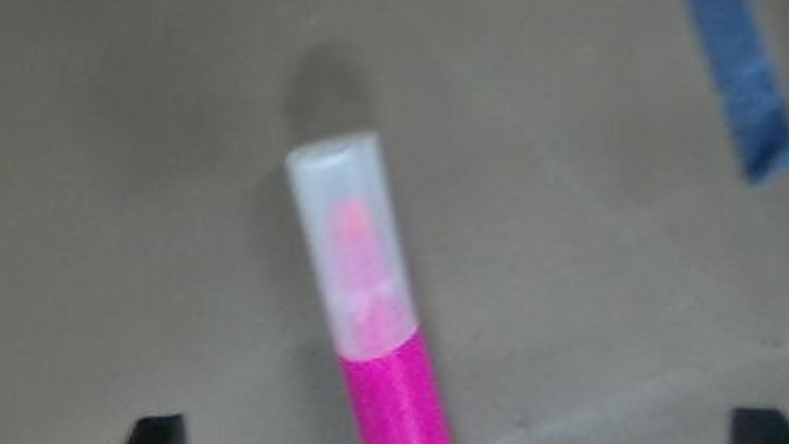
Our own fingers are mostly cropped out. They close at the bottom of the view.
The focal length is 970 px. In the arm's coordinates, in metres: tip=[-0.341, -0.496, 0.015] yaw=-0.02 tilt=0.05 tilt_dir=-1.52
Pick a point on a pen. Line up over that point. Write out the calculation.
Pen: pixel (384, 382)
Spot straight below the gripper: (445, 382)
Gap right in the picture ≈ -0.011 m
Gap up in the picture ≈ 0.004 m
Picture right, in the arm's axes = (cos(yaw), sin(yaw)) = (cos(-0.02), sin(-0.02)) = (1.000, -0.020)
Picture up, in the arm's axes = (-sin(yaw), cos(yaw)) = (0.020, 1.000)
Move = gap right × picture right + gap up × picture up = -0.011 × (1.000, -0.020) + 0.004 × (0.020, 1.000) = (-0.011, 0.004) m
Target = tip + move = (-0.341, -0.496) + (-0.011, 0.004) = (-0.352, -0.492) m
Distance to move = √((-0.011)² + 0.004²) = 0.012 m
Lined up before moving (within 0.02 m)? 0.012 < 0.02, so yes
